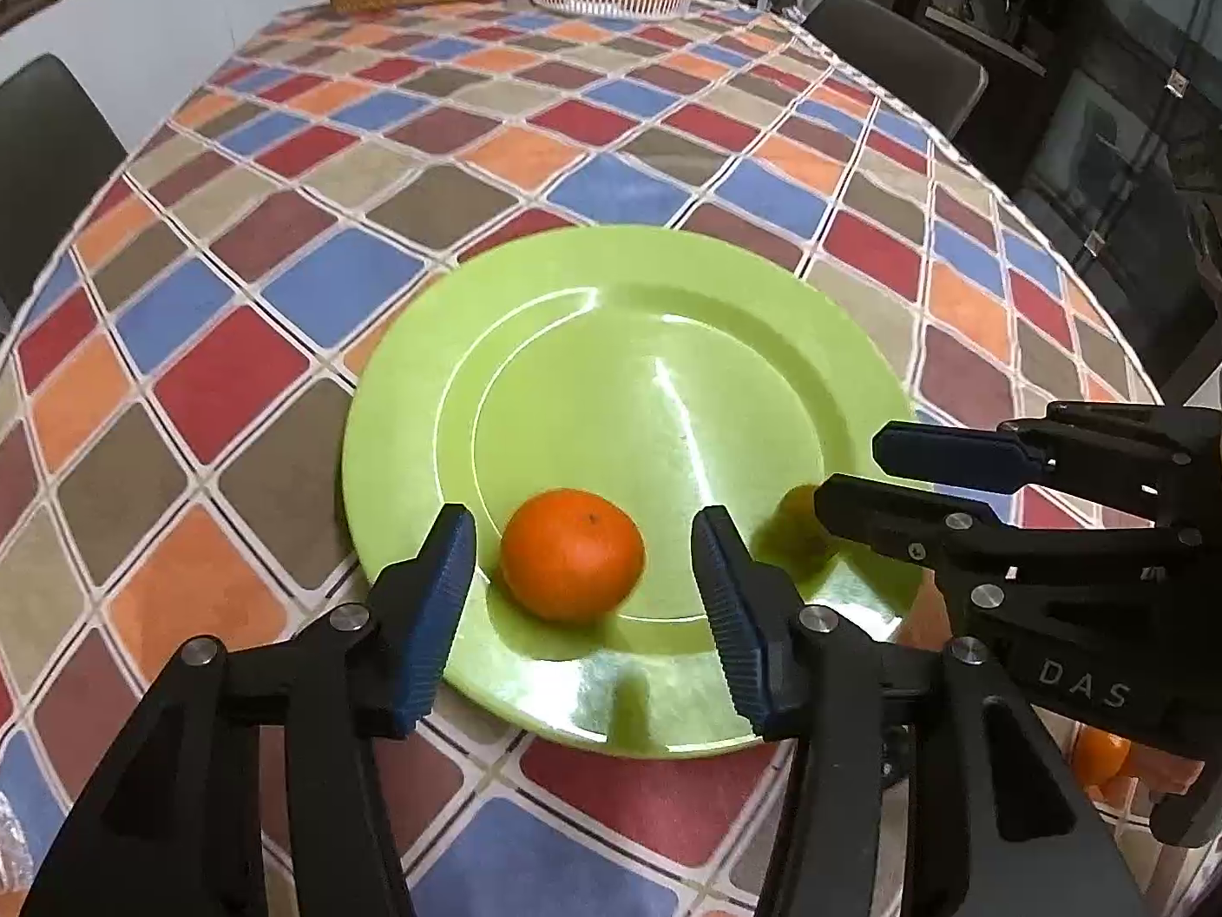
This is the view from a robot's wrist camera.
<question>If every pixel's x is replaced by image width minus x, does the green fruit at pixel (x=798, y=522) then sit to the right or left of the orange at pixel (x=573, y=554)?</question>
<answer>left</answer>
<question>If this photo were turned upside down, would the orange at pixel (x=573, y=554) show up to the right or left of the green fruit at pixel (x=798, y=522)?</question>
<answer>right</answer>
